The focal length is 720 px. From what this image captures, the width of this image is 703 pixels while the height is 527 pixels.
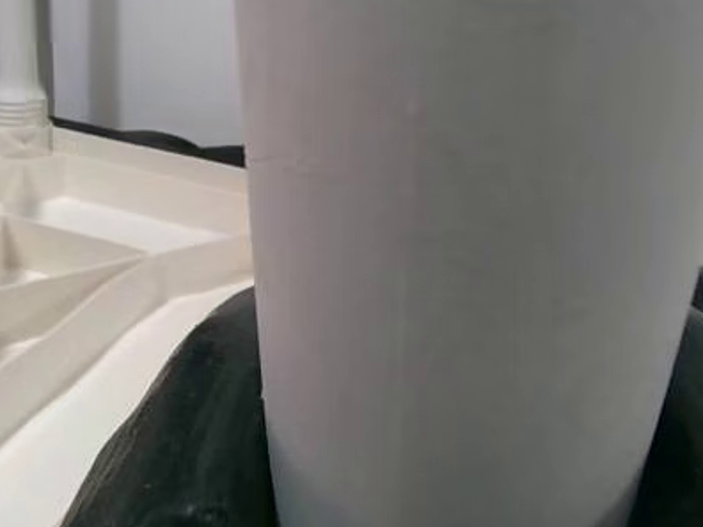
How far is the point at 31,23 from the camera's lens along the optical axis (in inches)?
20.48

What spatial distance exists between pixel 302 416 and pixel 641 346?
28 millimetres

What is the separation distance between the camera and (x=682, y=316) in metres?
0.06

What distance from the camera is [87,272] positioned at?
1.187ft

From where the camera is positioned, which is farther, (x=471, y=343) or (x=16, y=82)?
(x=16, y=82)

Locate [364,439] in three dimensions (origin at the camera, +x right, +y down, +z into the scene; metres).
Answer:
(0.001, 0.014, 0.058)

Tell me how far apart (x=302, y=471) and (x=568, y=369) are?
0.02m

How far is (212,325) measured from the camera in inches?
2.90

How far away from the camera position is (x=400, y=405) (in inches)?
2.19

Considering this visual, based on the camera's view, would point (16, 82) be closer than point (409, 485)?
No

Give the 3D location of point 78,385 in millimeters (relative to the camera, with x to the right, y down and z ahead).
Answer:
(-126, 57, 338)

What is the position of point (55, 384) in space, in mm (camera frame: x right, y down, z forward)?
(-134, 55, 331)

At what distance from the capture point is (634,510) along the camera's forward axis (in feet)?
0.21

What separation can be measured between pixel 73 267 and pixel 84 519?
358 millimetres

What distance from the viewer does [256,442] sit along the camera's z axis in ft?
0.21

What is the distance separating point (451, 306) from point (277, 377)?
1.8 cm

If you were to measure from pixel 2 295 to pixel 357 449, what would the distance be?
32.0 centimetres

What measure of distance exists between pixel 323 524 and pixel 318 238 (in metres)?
0.03

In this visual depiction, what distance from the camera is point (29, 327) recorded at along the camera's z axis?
0.35 metres

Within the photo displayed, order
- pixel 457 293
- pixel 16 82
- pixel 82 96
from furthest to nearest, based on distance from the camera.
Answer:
pixel 82 96
pixel 16 82
pixel 457 293

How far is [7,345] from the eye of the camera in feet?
1.10

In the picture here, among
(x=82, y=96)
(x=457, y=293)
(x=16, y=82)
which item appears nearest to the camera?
(x=457, y=293)

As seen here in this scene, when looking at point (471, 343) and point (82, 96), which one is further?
point (82, 96)
